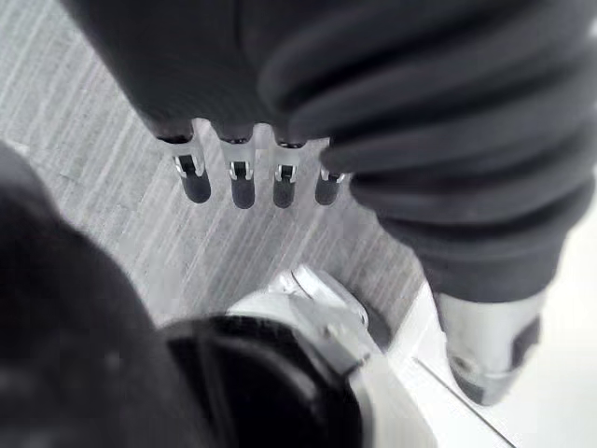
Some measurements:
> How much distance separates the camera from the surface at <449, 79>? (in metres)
Somewhere near 0.045 metres.
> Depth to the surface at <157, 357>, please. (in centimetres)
Roughly 8.4 centimetres from the viewpoint.
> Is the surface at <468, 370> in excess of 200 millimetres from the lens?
no
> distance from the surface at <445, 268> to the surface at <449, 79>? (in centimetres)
The distance is about 4.7 centimetres.
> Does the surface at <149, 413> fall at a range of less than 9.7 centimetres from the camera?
yes
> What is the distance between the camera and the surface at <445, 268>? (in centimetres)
7.5 centimetres or so.
